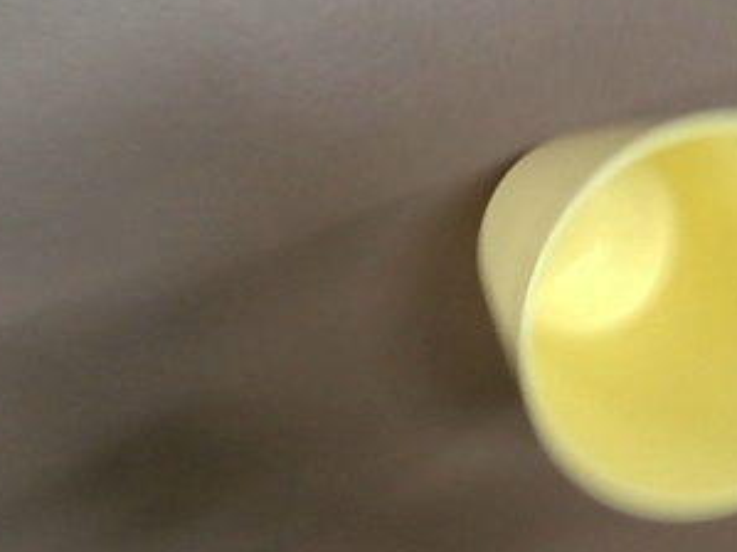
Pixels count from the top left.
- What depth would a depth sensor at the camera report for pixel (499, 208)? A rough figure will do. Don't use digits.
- twenty-three centimetres
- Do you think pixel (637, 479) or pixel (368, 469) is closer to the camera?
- pixel (637, 479)
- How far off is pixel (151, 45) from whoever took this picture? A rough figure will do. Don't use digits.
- twenty-two centimetres
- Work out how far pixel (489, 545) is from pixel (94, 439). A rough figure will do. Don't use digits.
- eleven centimetres
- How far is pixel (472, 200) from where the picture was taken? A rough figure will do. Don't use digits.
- twenty-four centimetres
